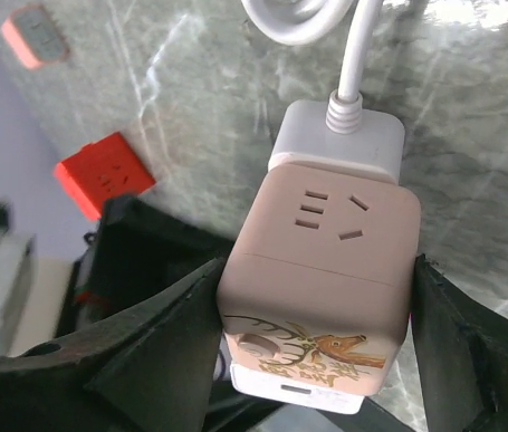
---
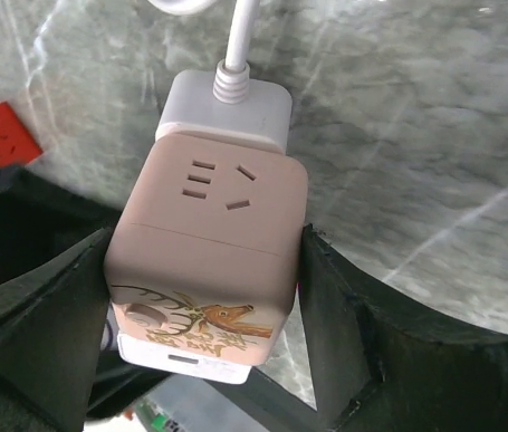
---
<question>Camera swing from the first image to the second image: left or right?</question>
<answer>Right</answer>
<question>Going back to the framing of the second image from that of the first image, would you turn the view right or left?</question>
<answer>Right</answer>
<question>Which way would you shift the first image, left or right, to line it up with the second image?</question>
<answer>Left</answer>
